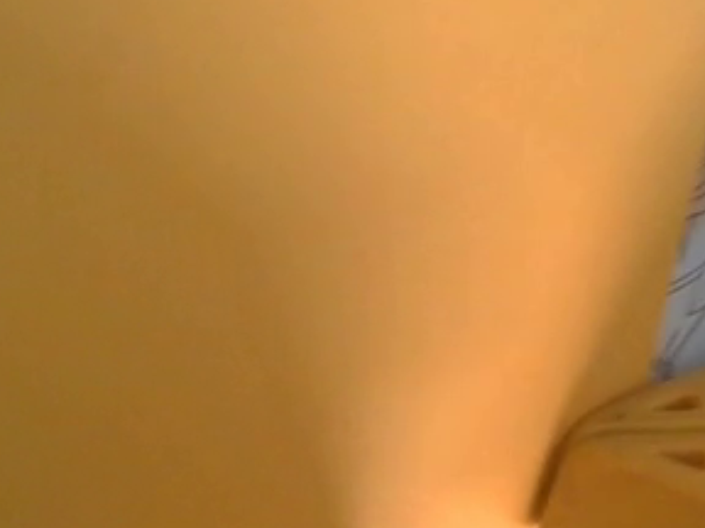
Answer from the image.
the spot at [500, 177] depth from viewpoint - 8.7 cm
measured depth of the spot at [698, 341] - 12.7 cm
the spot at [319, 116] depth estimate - 7.1 cm
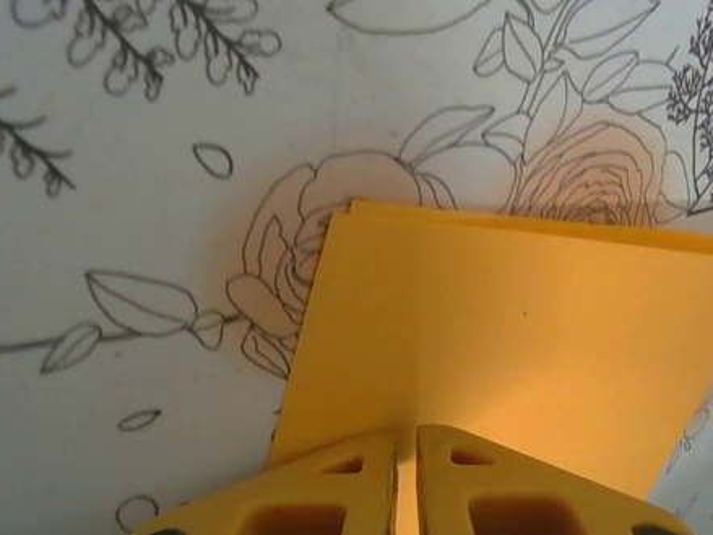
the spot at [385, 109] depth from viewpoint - 6.9 cm
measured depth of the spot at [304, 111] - 6.5 cm
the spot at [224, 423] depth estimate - 7.8 cm
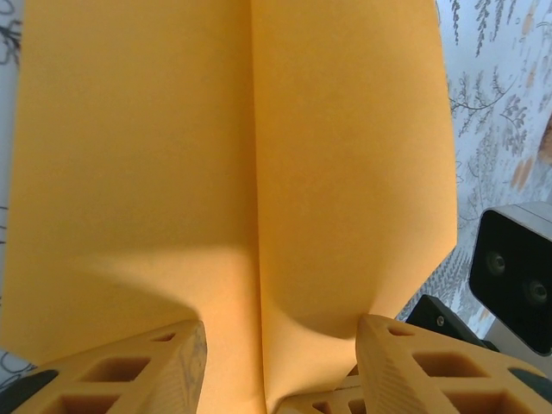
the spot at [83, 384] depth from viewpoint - 6.0 cm
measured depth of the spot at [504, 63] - 19.8 cm
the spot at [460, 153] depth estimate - 19.4 cm
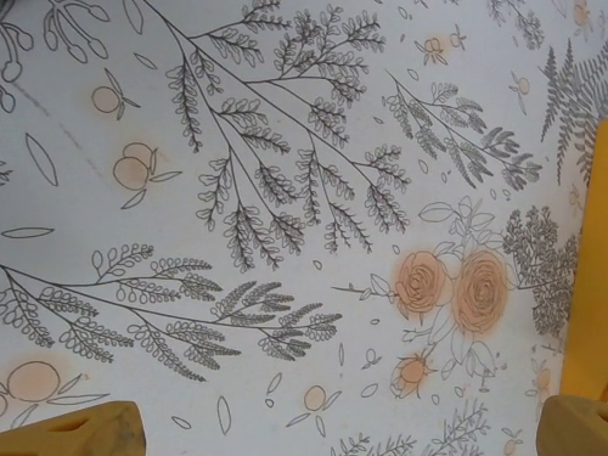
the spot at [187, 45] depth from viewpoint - 14.5 cm
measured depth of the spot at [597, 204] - 26.5 cm
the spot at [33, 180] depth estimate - 12.5 cm
